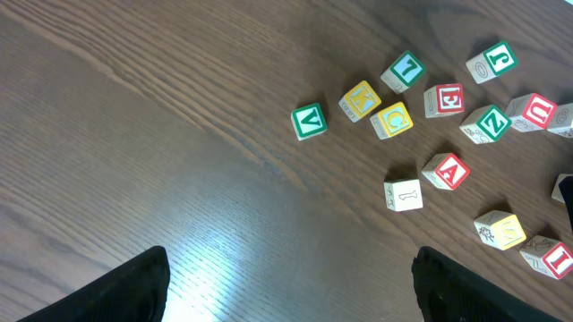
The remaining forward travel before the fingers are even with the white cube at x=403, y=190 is 7 in.
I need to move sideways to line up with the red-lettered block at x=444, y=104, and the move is 7 in to the right.
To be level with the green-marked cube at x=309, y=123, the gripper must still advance 9 in.
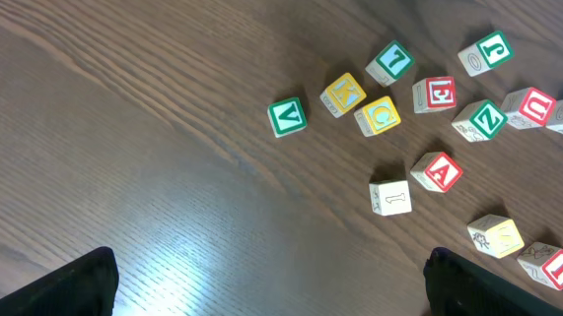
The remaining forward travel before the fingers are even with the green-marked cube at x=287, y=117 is 9 in.
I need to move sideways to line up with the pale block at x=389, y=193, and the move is 5 in to the right.
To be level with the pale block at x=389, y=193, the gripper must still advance 7 in.
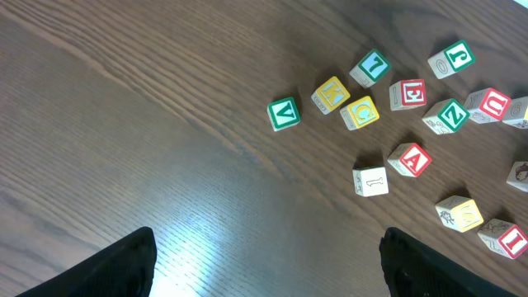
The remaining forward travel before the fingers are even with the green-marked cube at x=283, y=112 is 9 in.
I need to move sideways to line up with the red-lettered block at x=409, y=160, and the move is 7 in to the right.
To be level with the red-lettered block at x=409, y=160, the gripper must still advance 8 in.
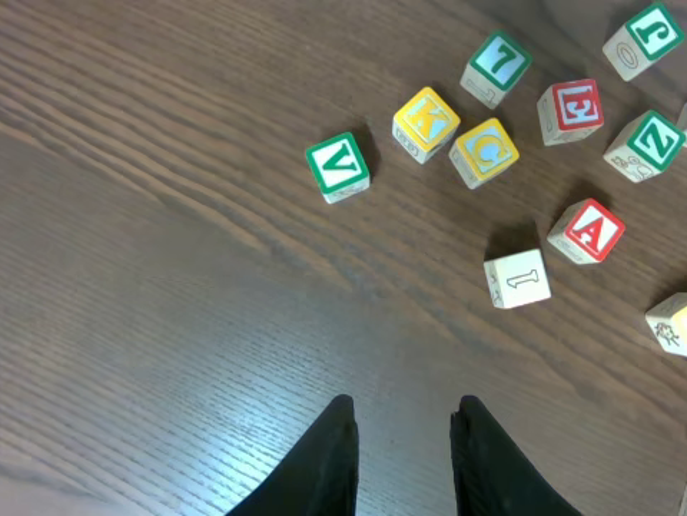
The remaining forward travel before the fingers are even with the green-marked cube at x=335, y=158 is 8 in.
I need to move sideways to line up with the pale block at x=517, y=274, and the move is 3 in to the right.
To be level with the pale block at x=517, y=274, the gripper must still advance 7 in.
